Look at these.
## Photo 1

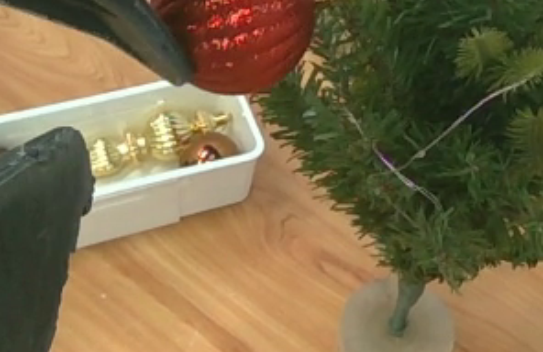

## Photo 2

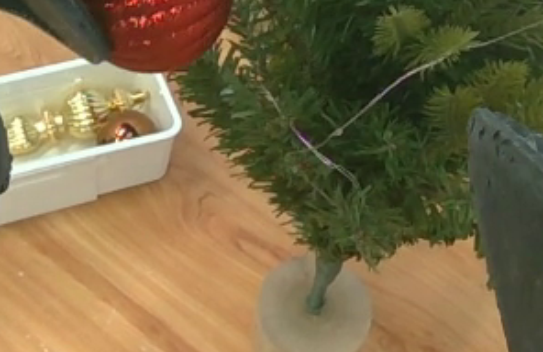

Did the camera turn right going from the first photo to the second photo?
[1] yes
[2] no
1

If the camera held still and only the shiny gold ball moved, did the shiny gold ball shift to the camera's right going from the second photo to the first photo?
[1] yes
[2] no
1

